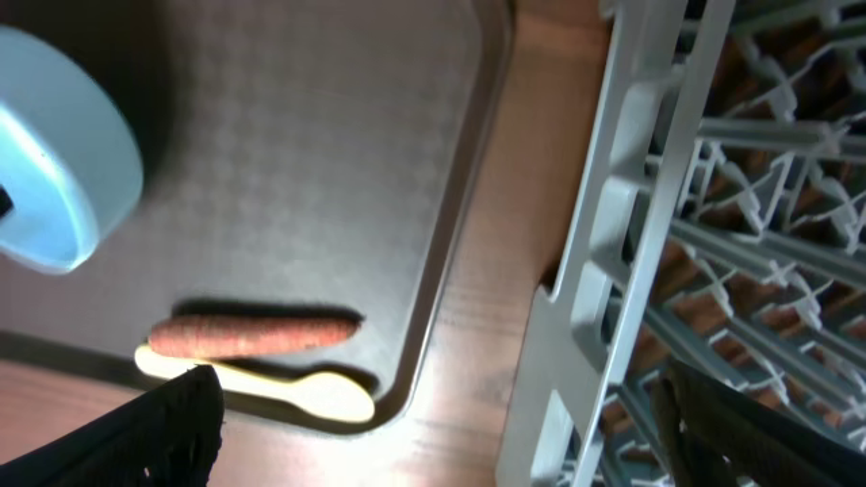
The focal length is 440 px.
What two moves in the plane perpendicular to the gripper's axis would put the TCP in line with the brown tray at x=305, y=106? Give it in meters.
0.071 meters left, 0.038 meters up
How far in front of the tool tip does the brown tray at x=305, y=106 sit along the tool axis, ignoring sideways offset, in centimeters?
18.3 centimeters
